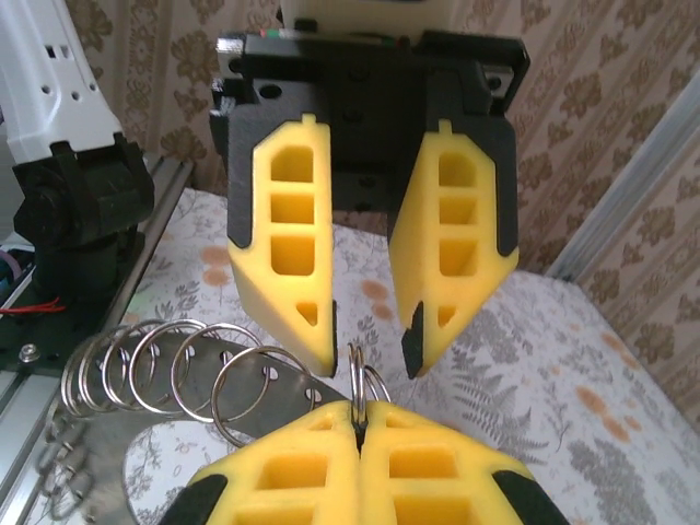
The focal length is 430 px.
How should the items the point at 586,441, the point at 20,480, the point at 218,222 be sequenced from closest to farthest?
the point at 20,480
the point at 586,441
the point at 218,222

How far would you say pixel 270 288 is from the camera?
0.334ft

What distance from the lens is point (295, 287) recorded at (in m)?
0.103

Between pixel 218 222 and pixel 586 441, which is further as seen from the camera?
pixel 218 222

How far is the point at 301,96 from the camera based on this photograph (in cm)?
11.8

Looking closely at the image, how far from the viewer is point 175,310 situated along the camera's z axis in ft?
1.391

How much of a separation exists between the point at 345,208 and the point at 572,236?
794 mm

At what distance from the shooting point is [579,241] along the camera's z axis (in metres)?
0.827

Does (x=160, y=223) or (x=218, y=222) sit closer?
(x=160, y=223)

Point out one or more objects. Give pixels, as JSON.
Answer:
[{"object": "keyring", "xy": [360, 377]}]

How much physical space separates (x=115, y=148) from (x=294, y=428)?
334mm

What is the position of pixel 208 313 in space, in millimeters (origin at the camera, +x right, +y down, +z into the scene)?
(-148, 52, 435)

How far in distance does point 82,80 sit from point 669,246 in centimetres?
81.7

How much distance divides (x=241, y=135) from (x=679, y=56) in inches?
31.71

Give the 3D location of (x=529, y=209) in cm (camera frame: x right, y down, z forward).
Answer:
(32.7, -9.8, 78.9)

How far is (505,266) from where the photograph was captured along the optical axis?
11.2 centimetres

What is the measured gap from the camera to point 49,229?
310mm

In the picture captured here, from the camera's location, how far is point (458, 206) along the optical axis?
4.56 inches
